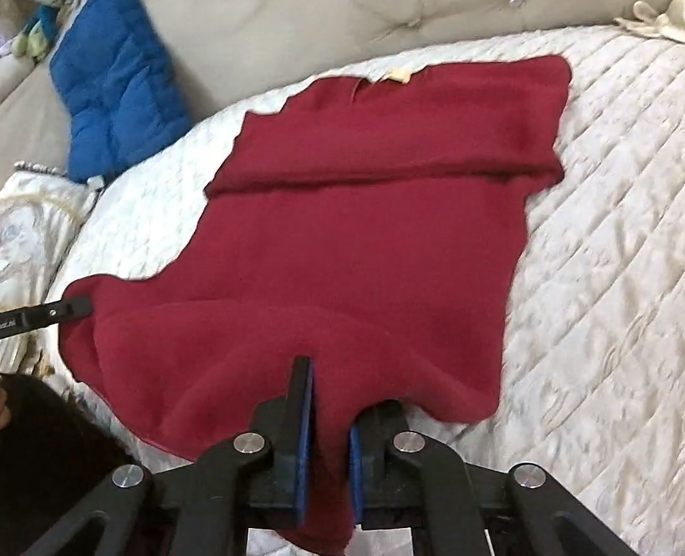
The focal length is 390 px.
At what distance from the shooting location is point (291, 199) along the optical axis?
14.26 inches

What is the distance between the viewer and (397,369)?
0.345 ft

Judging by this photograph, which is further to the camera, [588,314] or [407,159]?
[407,159]

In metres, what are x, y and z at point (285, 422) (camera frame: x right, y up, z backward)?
(-0.013, -0.033, -0.084)

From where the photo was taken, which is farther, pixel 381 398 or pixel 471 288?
pixel 471 288

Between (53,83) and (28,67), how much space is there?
185 millimetres

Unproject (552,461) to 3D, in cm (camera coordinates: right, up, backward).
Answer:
(9.8, -8.5, -14.8)

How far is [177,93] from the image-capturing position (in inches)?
28.11

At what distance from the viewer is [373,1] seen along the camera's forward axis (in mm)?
454

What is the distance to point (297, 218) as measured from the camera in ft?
1.12

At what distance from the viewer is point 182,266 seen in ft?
1.25

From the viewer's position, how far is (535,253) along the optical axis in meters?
0.22

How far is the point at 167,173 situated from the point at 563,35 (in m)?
0.66

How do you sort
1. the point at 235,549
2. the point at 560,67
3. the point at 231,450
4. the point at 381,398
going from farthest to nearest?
the point at 560,67, the point at 381,398, the point at 231,450, the point at 235,549

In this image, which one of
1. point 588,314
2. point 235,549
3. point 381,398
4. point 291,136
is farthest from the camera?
point 291,136

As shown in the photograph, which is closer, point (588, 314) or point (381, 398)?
point (381, 398)

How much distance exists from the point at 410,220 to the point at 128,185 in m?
0.70

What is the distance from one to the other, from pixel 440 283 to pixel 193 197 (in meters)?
0.40

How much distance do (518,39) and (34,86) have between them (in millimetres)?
1235

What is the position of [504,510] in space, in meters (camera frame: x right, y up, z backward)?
(0.032, -0.045, -0.061)

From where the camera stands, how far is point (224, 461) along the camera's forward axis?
2.79 inches

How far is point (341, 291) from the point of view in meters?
0.26

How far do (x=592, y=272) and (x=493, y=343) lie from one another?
76 millimetres
